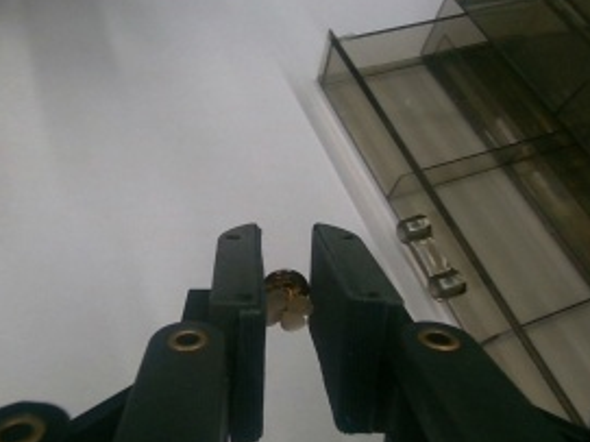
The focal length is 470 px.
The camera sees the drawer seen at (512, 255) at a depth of 0.22 m.
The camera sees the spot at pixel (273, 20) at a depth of 0.27 m.
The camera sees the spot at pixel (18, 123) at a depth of 0.20 m.
